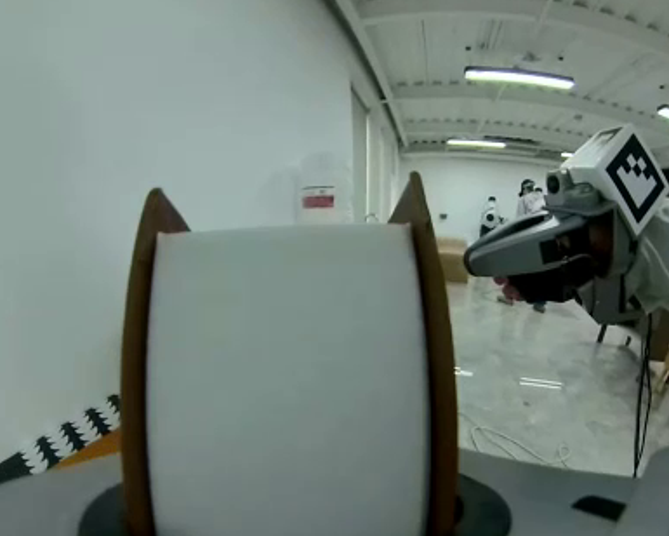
the book at (284, 383) distance from the point at (259, 395)	0.7 centimetres
more remote of the point at (369, 72) and the book at (284, 383)	The point at (369, 72)
the point at (259, 395) z distance from camera	6.0 centimetres
the point at (70, 160) distance from viewpoint	37.2 centimetres
the point at (298, 195)–the point at (141, 256) distance	129.0 centimetres
the point at (179, 108) z distance from camera	64.0 centimetres
nearest to cam (the point at (298, 195)|the point at (110, 232))	The point at (110, 232)
the point at (179, 108) → the point at (70, 160) length	37.1 centimetres
